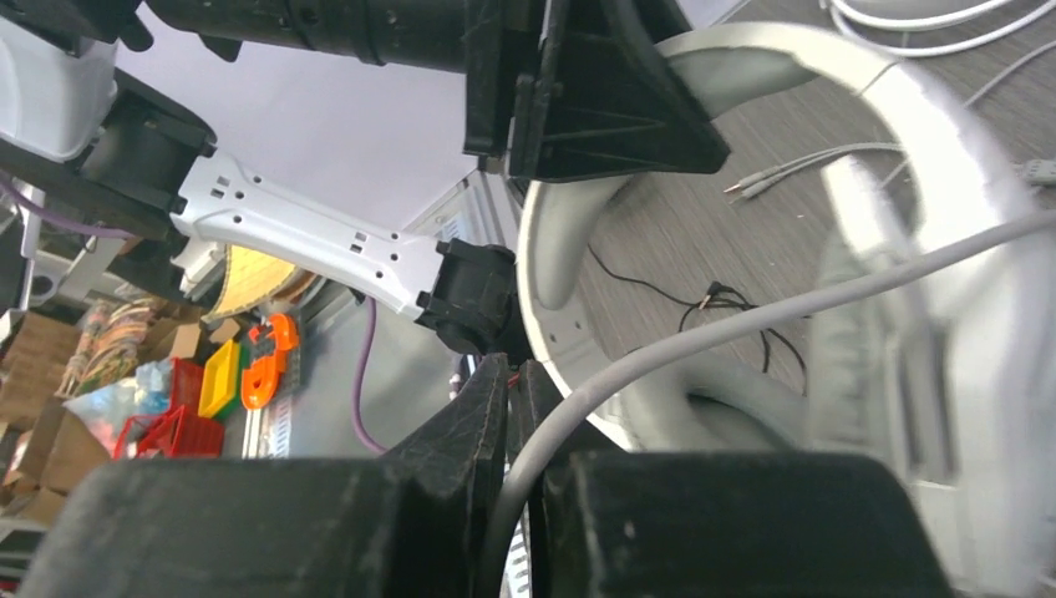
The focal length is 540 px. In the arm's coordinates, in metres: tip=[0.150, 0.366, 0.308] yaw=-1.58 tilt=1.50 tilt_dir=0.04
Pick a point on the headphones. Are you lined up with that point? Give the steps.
Headphones: at (933, 355)
Going straight down, the gripper lands at: (787, 543)
Error right in the image: about 0.095 m
Error up in the image: about -0.007 m (as if seen from straight overhead; perspective puts the point's pixel above the landing spot)
Image right, in the arm's axes = (cos(yaw), sin(yaw)) = (cos(-1.58), sin(-1.58)) = (-0.009, -1.000)
Image up, in the arm's axes = (-sin(yaw), cos(yaw)) = (1.000, -0.009)
Move = error right * image right + error up * image up = 0.095 * (-0.009, -1.000) + (-0.007) * (1.000, -0.009) = (-0.008, -0.095) m
Goal = tip + move = (0.150, 0.366) + (-0.008, -0.095) = (0.142, 0.271) m
Distance to move = sqrt((-0.008)^2 + (-0.095)^2) = 0.095 m
Lined up (within 0.02 m)? 0.095 >= 0.02, so no
